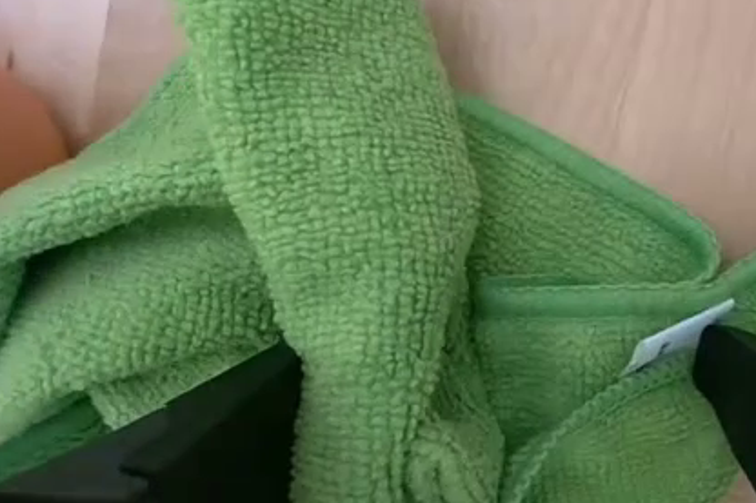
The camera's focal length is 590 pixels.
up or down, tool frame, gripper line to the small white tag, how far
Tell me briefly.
Approximately 0.7 cm up.

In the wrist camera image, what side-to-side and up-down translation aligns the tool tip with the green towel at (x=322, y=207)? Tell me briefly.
That's 3.1 cm to the left and 3.2 cm up.

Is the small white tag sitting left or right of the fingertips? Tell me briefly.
I'd say right.

